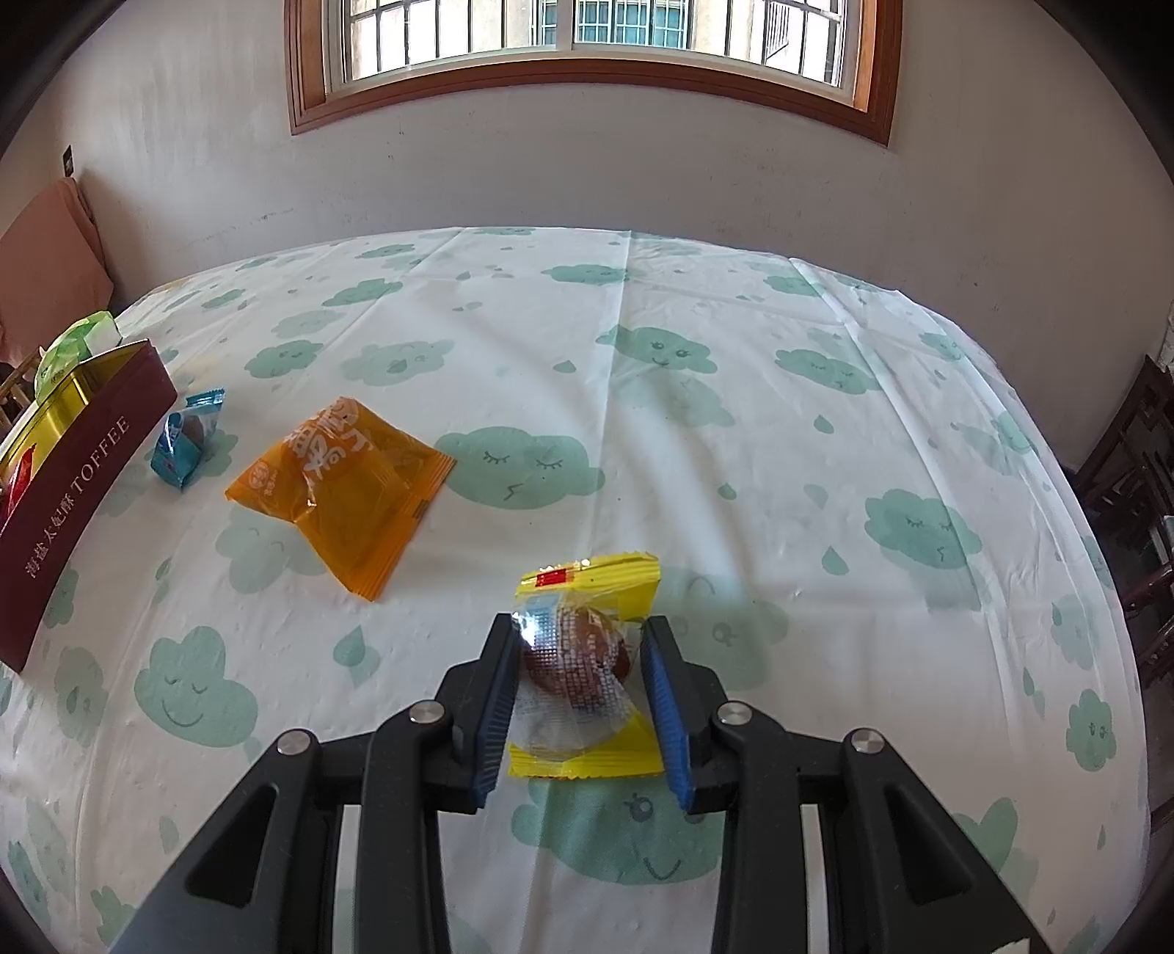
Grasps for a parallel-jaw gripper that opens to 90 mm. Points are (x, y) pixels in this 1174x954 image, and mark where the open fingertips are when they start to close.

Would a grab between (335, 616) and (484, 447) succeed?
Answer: No

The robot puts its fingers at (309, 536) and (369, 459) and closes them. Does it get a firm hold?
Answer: No

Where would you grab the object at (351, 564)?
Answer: [[288, 571], [412, 426]]

